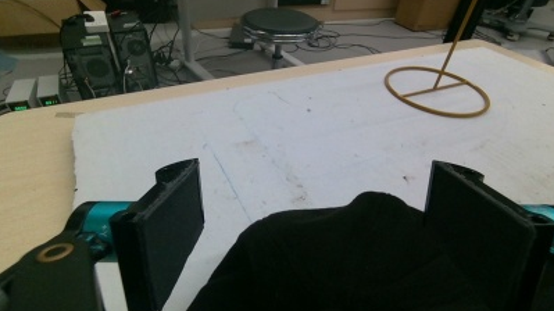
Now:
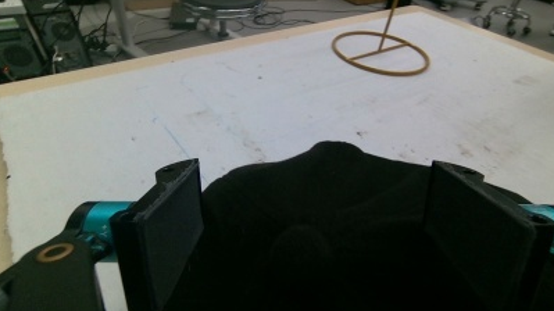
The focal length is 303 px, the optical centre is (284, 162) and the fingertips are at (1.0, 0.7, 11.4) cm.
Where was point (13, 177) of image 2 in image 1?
[79, 190]
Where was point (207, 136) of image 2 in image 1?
[252, 167]
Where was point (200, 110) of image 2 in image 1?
[248, 139]
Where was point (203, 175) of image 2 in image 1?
[245, 207]
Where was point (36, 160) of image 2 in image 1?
[100, 176]
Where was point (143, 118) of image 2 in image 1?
[195, 144]
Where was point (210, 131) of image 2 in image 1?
[255, 162]
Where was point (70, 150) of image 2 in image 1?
[128, 169]
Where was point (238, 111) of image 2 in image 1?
[284, 144]
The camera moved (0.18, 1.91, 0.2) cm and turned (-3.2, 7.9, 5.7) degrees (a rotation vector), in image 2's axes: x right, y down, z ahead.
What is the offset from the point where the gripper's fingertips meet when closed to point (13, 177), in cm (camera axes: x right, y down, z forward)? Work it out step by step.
Match in image 1: (79, 190)
Lens distortion: small
Without the rotation = (79, 190) rotated by (3.2, -7.9, -5.7) degrees = (16, 200)
Shift in y = 200 − 177 = 23 px
Pixels from centre = 200 − 162 = 38 px
Depth = (focal length × move down − pixels from centre × move ahead) / shift = (303 × 1.91 − 38 × 0.2) / 23 = (578.73 − 7.6) / 23 = 571.13 / 23 = 24.8 cm
Right of the camera ≈ -22.5 cm
Down from the camera ≈ 1.2 cm
Offset = (right, down, depth) − fingertips = (-22.5, 1.2, 24.8) − (1.0, 0.7, 11.4) = (-23.5, 0.5, 13.4) cm
Between the fingers? no
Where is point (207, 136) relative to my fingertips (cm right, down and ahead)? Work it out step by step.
Match in image 1: (252, 167)
Lens distortion: small
Without the rotation = (252, 167) rotated by (3.2, -7.9, -5.7) degrees = (209, 155)
Shift in y = 155 − 136 = 19 px
Pixels from centre = 155 − 162 = -7 px
Depth = (focal length × move down − pixels from centre × move ahead) / shift = (303 × 1.91 − (-7) × 0.2) / 19 = (578.73 − (-1.4)) / 19 = 580.13 / 19 = 30.5 cm
Right of the camera = (x − centre x) × depth / focal length = (207 − 284) × 30.5 / 303 = -7.8 cm
Down from the camera = (y − centre y) × depth / focal length = (136 − 162) × 30.5 / 303 = -2.6 cm
Offset = (right, down, depth) − fingertips = (-7.8, -2.6, 30.5) − (1.0, 0.7, 11.4) = (-8.8, -3.3, 19.1) cm
Between the fingers? no
